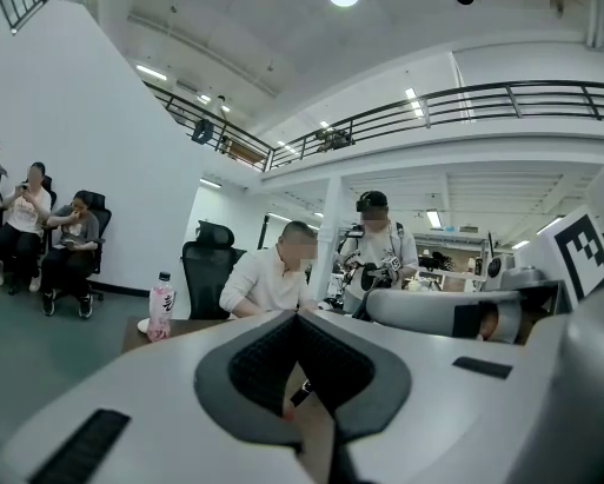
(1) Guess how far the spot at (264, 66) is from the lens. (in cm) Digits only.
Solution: 339.3
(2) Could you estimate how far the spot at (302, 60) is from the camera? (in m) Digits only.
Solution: 3.089
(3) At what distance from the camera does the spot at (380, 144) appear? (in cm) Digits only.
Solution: 207.2
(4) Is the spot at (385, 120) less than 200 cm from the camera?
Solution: Nope
